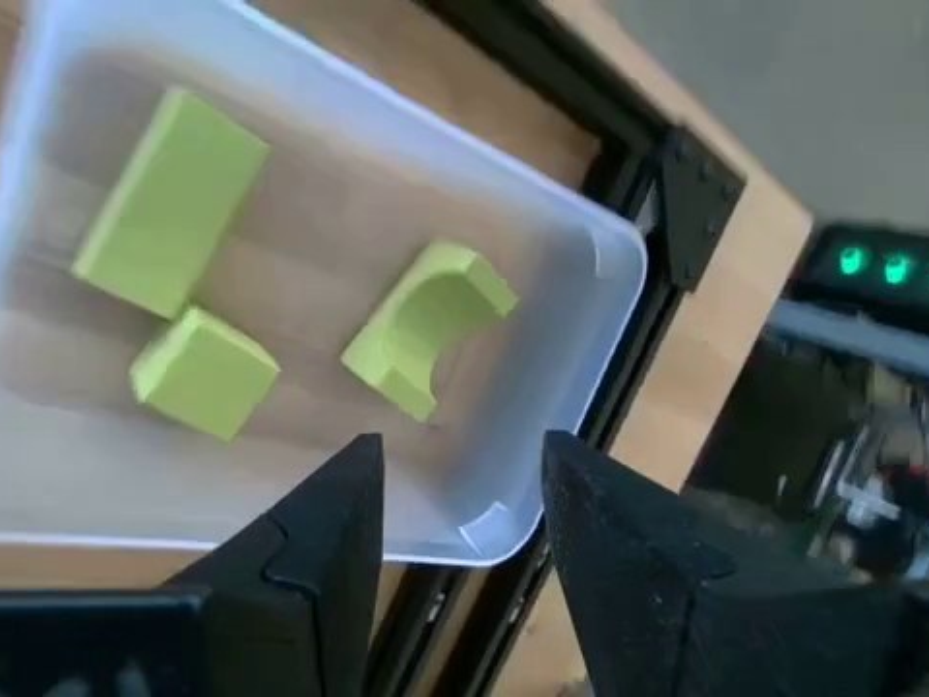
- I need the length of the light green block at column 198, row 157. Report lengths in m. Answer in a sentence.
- Physically, the light green block at column 198, row 157 is about 0.061 metres in length.
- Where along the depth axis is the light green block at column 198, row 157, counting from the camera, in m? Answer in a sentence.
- The depth of the light green block at column 198, row 157 is 0.182 metres.
